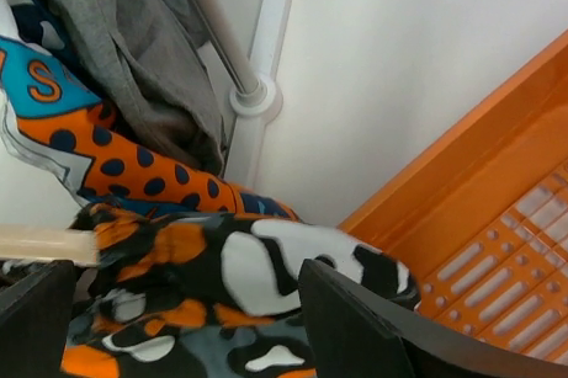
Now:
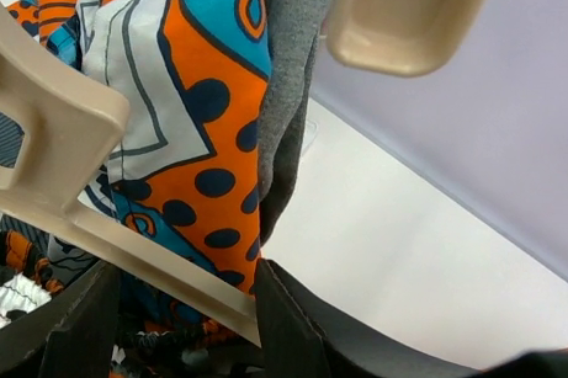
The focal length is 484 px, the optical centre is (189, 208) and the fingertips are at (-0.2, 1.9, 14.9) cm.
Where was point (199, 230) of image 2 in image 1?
[137, 191]
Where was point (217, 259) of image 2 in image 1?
[168, 197]
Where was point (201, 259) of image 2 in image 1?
[159, 204]
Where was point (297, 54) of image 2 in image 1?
[107, 60]
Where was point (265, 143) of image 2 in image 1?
[133, 114]
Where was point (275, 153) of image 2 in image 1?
[150, 108]
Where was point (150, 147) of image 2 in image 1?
[65, 173]
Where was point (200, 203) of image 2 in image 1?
[120, 180]
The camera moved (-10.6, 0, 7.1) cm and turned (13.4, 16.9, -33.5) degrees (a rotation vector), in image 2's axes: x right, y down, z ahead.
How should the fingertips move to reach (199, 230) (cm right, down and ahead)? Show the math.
Same point in image 1: (137, 191)
Lens distortion: small
Without the rotation = (137, 191) rotated by (-13.4, -16.9, 33.5) degrees = (-24, 231)
Parallax in x = -24 − 199 = -223 px
Pixels from centre = -24 − 189 = -213 px
Depth = (focal length × move right − pixels from centre × move ahead) / parallax = (484 × (-10.6) − (-213) × 7.1) / (-223) = (-5130.4 − (-1512.3)) / (-223) = -3618.1 / (-223) = 16.2 cm
Right of the camera = (x − centre x) × depth / focal length = (199 − 189) × 16.2 / 484 = 0.3 cm
Down from the camera = (y − centre y) × depth / focal length = (230 − 208) × 16.2 / 484 = 0.7 cm
From the fingertips = (right, down, depth) − fingertips = (0.3, 0.7, 16.2) − (-0.2, 1.9, 14.9) = (0.5, -1.2, 1.3) cm
Would closing now pinch that exact spot? no
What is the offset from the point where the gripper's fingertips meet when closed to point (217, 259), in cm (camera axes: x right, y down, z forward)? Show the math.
Same point in image 1: (168, 197)
Lens distortion: small
Without the rotation = (168, 197) rotated by (-13.4, -16.9, 33.5) degrees = (1, 255)
Parallax in x = 1 − 217 = -216 px
Pixels from centre = 1 − 189 = -188 px
Depth = (focal length × move right − pixels from centre × move ahead) / parallax = (484 × (-10.6) − (-188) × 7.1) / (-216) = (-5130.4 − (-1334.8)) / (-216) = -3795.6 / (-216) = 17.6 cm
Right of the camera = (x − centre x) × depth / focal length = (217 − 189) × 17.6 / 484 = 1.0 cm
Down from the camera = (y − centre y) × depth / focal length = (259 − 208) × 17.6 / 484 = 1.9 cm
From the fingertips = (right, down, depth) − fingertips = (1.0, 1.9, 17.6) − (-0.2, 1.9, 14.9) = (1.2, 0.0, 2.7) cm
Would closing now pinch that exact spot? no
